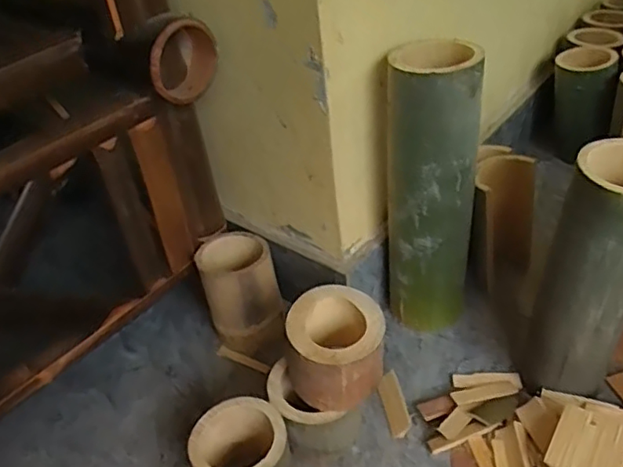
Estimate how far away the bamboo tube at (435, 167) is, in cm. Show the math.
Endpoints: (435, 39), (435, 329)
Actual size ≈ 31.5 cm
Apparent size = 329 - 39 = 290 px
Focal length ≈ 600 px
Distance = focal length · actual size / apparent size = 600 · 31.5 / 290 = 65.2 cm
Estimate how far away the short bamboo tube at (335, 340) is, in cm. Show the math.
Endpoints: (334, 284), (334, 411)
Actual size ≈ 12.2 cm
Apparent size = 411 - 284 = 127 px
Distance = focal length · actual size / apparent size = 600 · 12.2 / 127 = 57.6 cm
